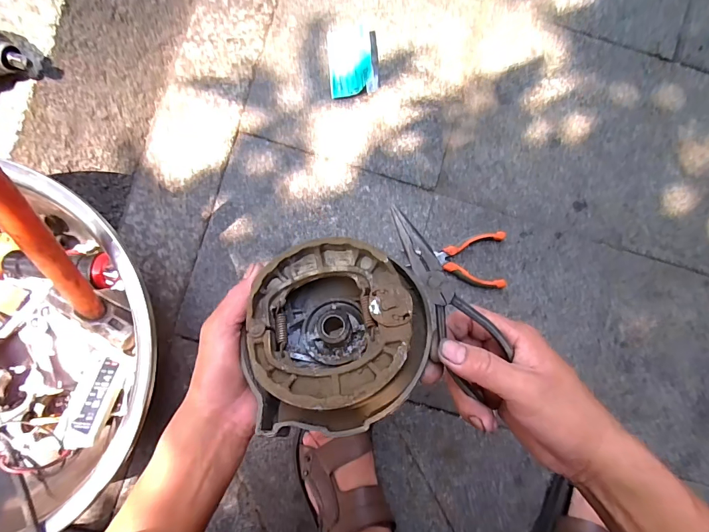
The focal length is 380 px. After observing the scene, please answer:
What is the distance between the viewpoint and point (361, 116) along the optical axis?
0.558 m

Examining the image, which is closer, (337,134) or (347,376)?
(347,376)

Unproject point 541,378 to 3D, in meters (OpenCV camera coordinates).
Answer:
(0.120, 0.072, 0.244)

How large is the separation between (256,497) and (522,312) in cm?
45.0

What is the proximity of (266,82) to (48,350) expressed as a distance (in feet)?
1.551

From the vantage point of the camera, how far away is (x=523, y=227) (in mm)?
566

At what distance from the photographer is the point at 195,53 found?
1.801 ft

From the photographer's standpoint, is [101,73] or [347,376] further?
[101,73]

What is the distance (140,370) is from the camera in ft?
1.295

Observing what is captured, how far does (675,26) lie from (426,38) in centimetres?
37.9

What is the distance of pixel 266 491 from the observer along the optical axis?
51.1 centimetres

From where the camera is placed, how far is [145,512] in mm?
266

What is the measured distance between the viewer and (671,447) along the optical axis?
0.560 m

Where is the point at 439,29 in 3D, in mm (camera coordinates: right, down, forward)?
(127, -352, 567)

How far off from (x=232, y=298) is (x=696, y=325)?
0.673 m

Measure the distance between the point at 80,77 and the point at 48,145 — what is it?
10.4 centimetres

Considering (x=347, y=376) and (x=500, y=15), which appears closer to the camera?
(x=347, y=376)

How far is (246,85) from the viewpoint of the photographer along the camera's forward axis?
55.0cm

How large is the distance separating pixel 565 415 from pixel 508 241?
1.189 feet

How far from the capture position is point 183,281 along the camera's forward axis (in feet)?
1.753

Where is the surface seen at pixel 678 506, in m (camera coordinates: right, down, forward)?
(0.196, 0.146, 0.230)
